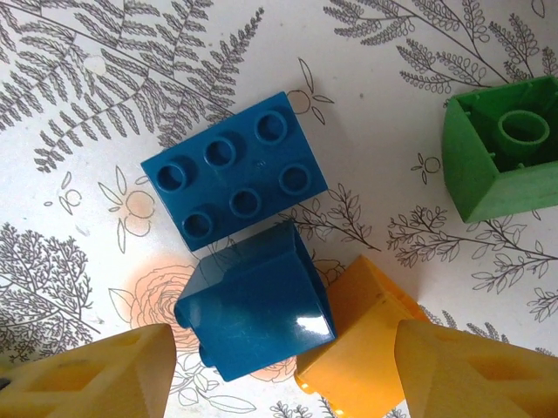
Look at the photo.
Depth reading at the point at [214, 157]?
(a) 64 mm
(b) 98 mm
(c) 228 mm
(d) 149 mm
b
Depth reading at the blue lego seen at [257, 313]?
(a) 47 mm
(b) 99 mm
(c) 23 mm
b
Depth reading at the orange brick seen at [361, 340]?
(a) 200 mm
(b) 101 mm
b
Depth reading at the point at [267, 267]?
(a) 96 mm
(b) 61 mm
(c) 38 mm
a
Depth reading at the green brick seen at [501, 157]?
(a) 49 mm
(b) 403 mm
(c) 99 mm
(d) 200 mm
c
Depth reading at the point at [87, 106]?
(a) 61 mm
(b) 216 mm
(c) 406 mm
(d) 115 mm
d
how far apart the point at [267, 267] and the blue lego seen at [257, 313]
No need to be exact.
15 mm.
